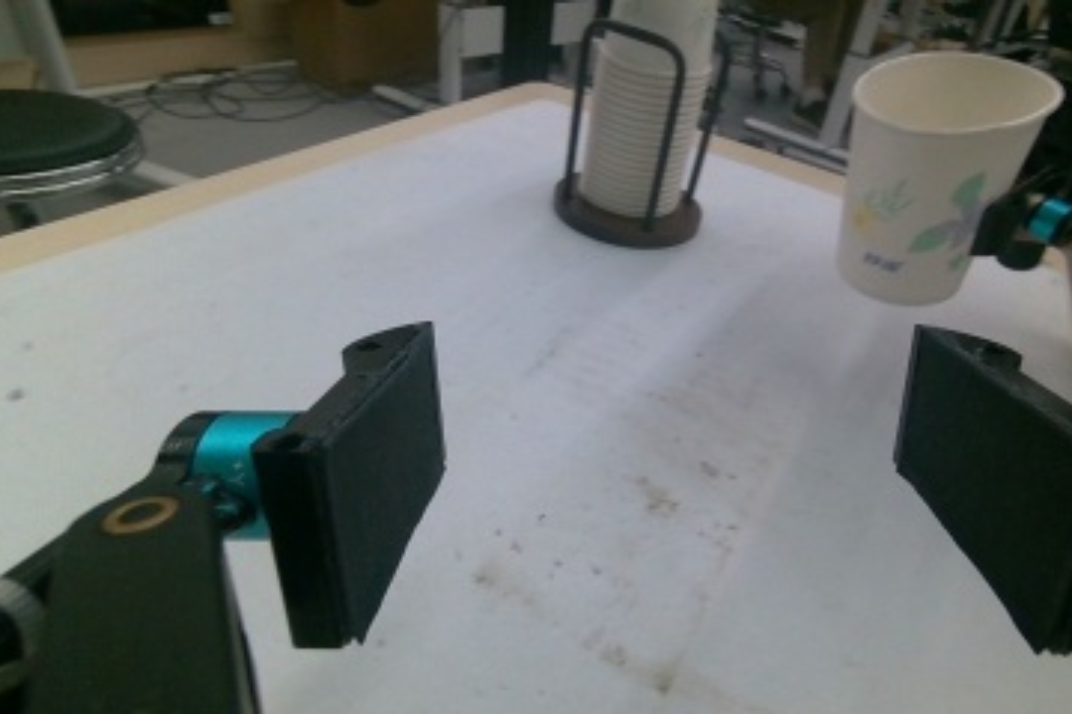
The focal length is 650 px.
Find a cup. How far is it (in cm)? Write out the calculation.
Location: (954, 108)
Edge pixels: (852, 127), (988, 201)
Apparent size = √((988 - 852)² + (201 - 127)²) = 155 px
True size ≈ 5.6 cm
Distance from the camera = focal length × true size / apparent size = 650 × 5.6 / 155 = 23.5 cm
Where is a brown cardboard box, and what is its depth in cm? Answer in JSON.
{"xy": [364, 46], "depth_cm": 232.8}
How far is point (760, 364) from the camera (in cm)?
35.0
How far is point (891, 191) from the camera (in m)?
0.24
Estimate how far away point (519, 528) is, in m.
0.24
